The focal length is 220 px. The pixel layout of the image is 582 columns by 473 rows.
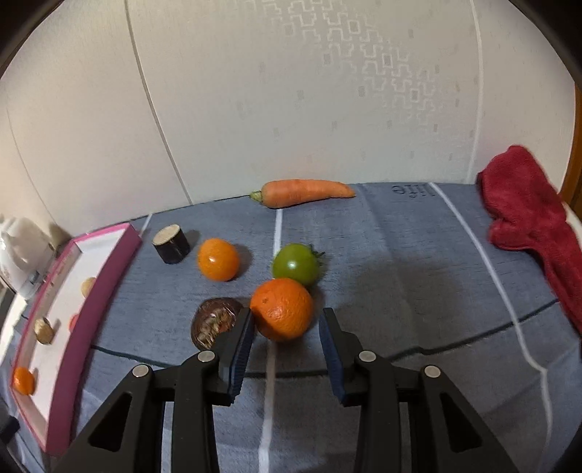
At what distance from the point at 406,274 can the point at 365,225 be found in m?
0.061

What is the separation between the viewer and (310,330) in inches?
5.51

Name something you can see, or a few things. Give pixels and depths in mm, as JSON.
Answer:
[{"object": "green tomato", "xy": [295, 265], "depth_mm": 144}, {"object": "dark fruit", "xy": [215, 322], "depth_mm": 130}]

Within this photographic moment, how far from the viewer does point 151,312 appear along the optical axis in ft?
0.552

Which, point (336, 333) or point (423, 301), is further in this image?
point (423, 301)

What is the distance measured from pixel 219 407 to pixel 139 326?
106 mm

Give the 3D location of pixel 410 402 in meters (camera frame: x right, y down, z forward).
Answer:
(0.047, 0.056, 0.061)

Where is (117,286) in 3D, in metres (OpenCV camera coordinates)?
(-0.191, 0.036, 0.198)

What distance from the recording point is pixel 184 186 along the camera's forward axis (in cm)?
26.3

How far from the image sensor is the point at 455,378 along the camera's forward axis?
3.63 inches

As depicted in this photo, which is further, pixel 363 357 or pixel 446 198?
pixel 446 198

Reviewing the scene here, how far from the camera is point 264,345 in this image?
0.138 metres

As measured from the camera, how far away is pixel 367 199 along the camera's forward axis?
21.9 centimetres

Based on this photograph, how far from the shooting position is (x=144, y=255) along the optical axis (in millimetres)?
225

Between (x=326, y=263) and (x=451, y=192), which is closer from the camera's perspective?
(x=326, y=263)

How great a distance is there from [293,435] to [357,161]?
261 mm

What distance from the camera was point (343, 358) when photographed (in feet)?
0.245

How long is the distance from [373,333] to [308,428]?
70 millimetres
